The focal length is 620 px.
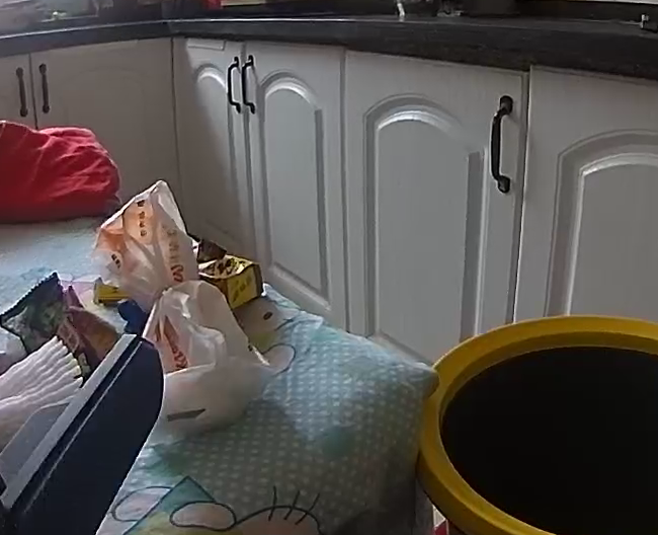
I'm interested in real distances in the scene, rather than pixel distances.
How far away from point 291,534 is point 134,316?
190mm

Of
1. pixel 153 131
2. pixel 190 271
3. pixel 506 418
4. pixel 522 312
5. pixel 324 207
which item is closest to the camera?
pixel 190 271

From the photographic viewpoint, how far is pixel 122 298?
1.441 feet

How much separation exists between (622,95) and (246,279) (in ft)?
1.505

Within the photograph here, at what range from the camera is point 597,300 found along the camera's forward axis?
71.7 cm

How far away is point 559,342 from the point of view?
0.488 metres

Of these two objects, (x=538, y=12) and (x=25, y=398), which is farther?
(x=538, y=12)

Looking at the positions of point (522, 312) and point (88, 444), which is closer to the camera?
point (88, 444)

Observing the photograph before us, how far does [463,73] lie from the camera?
0.796 meters

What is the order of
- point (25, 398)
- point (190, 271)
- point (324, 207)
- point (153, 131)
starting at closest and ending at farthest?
point (25, 398)
point (190, 271)
point (324, 207)
point (153, 131)

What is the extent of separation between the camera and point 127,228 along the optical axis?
1.213ft

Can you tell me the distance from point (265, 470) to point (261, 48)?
1102 millimetres

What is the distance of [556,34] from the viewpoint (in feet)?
2.090

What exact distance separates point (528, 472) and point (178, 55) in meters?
1.457

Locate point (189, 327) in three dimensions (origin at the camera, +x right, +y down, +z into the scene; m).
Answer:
(-0.071, 0.031, 0.310)

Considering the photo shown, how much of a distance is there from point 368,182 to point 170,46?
910 millimetres

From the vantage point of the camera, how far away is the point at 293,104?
46.99 inches

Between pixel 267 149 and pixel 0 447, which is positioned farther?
pixel 267 149

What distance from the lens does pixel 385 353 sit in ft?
1.291

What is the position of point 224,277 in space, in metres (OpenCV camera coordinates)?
(-0.070, 0.007, 0.410)

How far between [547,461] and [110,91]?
1.475 meters

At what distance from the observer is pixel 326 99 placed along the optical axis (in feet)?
3.579

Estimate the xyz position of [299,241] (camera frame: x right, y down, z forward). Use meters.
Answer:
(-0.063, -0.054, 1.310)
